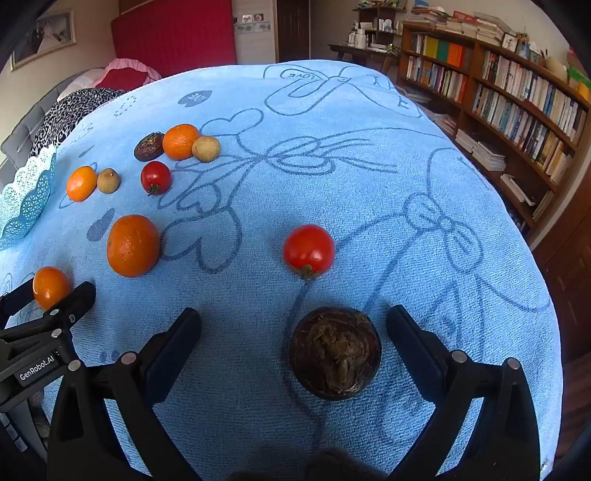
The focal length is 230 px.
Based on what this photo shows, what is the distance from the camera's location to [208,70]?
36.0 cm

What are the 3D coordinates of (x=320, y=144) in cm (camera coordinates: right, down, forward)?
(2.5, -9.3, 19.8)

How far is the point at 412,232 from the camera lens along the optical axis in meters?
0.14

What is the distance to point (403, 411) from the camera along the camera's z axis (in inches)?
3.01

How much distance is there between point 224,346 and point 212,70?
0.52m

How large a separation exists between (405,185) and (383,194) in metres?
0.03

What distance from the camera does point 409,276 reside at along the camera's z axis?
119mm

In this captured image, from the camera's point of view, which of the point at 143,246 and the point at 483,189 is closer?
the point at 143,246

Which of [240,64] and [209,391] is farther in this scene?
[240,64]

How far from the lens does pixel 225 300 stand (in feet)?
0.37

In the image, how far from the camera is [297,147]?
0.20m

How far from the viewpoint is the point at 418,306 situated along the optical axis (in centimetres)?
10.8

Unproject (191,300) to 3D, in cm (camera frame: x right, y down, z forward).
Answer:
(-5.6, 3.1, 11.3)

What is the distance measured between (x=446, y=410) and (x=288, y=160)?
0.624 ft

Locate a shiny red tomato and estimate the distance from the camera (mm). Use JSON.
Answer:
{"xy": [308, 252], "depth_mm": 108}

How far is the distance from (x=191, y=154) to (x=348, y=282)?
18.1cm

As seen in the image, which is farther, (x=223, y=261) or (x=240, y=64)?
(x=240, y=64)

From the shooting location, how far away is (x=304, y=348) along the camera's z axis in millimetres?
83
